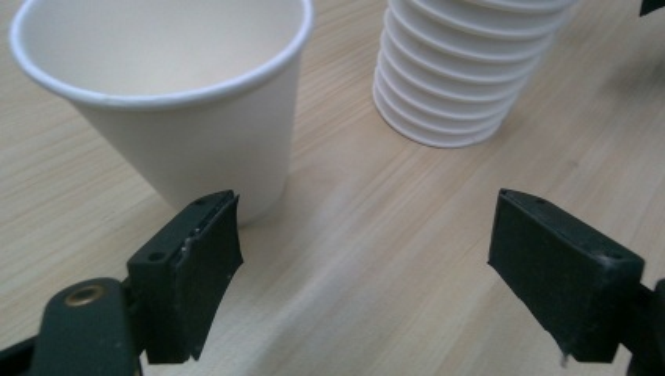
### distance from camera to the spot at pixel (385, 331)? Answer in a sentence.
Relative to the camera, the spot at pixel (385, 331) sits at a depth of 143 mm.

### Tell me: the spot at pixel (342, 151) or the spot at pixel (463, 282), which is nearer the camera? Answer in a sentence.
Depth-wise, of the spot at pixel (342, 151) and the spot at pixel (463, 282), the nearer is the spot at pixel (463, 282).

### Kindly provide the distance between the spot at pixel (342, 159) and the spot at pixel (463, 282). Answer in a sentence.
The estimated distance from the spot at pixel (463, 282) to the spot at pixel (342, 159) is 90 mm.

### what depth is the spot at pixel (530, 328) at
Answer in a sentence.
In this image, the depth of the spot at pixel (530, 328) is roughly 148 mm.

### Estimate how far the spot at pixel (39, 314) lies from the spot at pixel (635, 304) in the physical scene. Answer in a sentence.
From the spot at pixel (635, 304) to the spot at pixel (39, 314) it is 196 mm.

